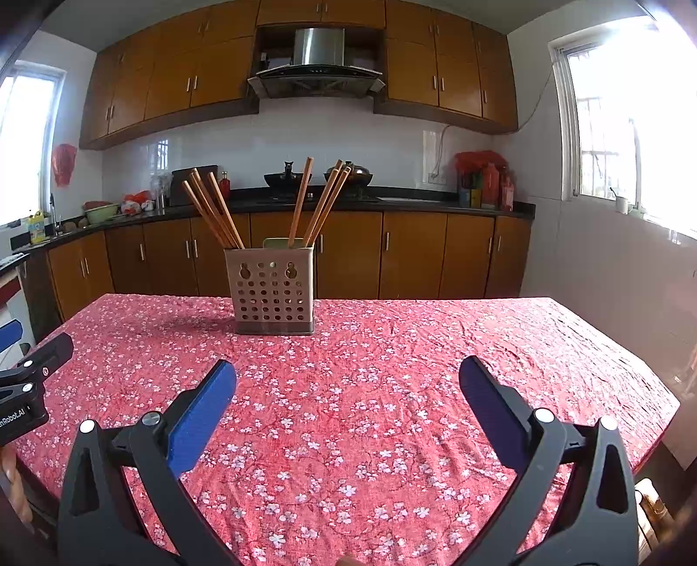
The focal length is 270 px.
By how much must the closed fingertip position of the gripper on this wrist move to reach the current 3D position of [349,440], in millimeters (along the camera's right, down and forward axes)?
(0, 120, 105)

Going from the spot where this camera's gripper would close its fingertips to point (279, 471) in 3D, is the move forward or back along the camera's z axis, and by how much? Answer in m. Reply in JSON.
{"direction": "forward", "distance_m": 0.064}

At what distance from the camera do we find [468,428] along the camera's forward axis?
241 mm

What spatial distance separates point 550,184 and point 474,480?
6.526 feet

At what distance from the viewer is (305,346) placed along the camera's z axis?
397 millimetres

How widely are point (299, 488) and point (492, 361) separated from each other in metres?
0.319

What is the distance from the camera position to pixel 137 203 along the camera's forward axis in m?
1.647

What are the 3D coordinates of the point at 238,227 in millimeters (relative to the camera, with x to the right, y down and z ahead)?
(-631, -321, 1438)

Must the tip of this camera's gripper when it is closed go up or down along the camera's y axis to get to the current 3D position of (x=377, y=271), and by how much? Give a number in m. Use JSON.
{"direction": "up", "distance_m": 0.104}

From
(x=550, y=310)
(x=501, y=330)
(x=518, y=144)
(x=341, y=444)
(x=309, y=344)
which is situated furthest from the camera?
(x=518, y=144)

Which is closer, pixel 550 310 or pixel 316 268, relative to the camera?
pixel 550 310

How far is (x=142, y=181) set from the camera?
171.6 centimetres

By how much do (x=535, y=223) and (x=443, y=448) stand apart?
2.003m

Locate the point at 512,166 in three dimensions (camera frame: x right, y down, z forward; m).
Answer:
(1.365, -0.963, 1.781)

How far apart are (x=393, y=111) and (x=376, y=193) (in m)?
0.686

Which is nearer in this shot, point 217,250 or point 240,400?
point 240,400

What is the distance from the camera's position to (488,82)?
144.3 centimetres

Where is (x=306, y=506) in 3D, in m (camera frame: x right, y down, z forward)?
(-0.034, 0.183, 0.162)

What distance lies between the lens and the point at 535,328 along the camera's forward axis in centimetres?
45.1

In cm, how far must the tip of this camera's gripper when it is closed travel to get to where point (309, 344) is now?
28.8

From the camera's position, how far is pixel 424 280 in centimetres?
169.8

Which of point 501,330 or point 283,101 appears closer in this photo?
point 501,330

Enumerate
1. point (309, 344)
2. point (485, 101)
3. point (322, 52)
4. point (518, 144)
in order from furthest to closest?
point (518, 144), point (485, 101), point (322, 52), point (309, 344)

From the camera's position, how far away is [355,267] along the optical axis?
5.297 ft

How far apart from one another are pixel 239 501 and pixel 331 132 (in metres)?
2.141

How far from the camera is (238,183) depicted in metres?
1.864

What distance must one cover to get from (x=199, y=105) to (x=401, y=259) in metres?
1.721
